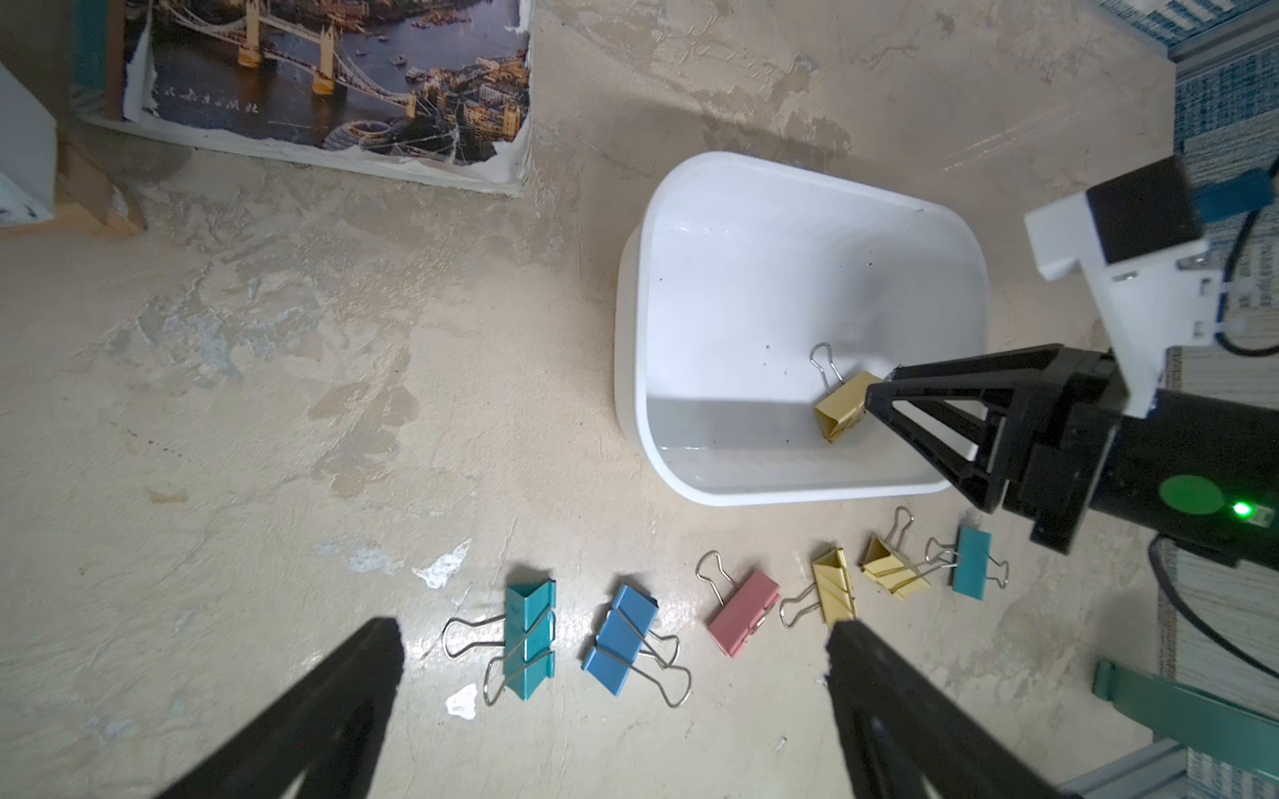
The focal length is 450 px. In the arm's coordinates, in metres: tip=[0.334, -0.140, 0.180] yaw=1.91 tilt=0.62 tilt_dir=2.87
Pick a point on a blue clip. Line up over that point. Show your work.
Blue clip: pixel (628, 622)
Spot straight below the gripper: (506, 495)
Gap right in the picture ≈ 0.067 m
Gap up in the picture ≈ -0.071 m
Picture right, in the arm's axes = (cos(yaw), sin(yaw)) = (cos(1.91), sin(1.91)) = (-0.333, 0.943)
Picture up, in the arm's axes = (-sin(yaw), cos(yaw)) = (-0.943, -0.333)
Move = gap right × picture right + gap up × picture up = 0.067 × (-0.333, 0.943) + (-0.071) × (-0.943, -0.333) = (0.045, 0.087) m
Goal = tip + move = (0.334, -0.140) + (0.045, 0.087) = (0.379, -0.053) m
Length of the move = √(0.045² + 0.087²) = 0.098 m
Lined up already (within 0.02 m)? 0.098 ≥ 0.02, so no
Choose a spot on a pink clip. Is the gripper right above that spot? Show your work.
Pink clip: pixel (753, 600)
Spot straight below the gripper: (506, 495)
Gap right in the picture ≈ 0.153 m
Gap up in the picture ≈ -0.072 m
Picture right, in the arm's axes = (cos(yaw), sin(yaw)) = (cos(1.91), sin(1.91)) = (-0.333, 0.943)
Picture up, in the arm's axes = (-sin(yaw), cos(yaw)) = (-0.943, -0.333)
Move = gap right × picture right + gap up × picture up = 0.153 × (-0.333, 0.943) + (-0.072) × (-0.943, -0.333) = (0.017, 0.168) m
Goal = tip + move = (0.334, -0.140) + (0.017, 0.168) = (0.351, 0.028) m
Length of the move = √(0.017² + 0.168²) = 0.169 m
Lined up (within 0.02 m)? 0.169 ≥ 0.02, so no
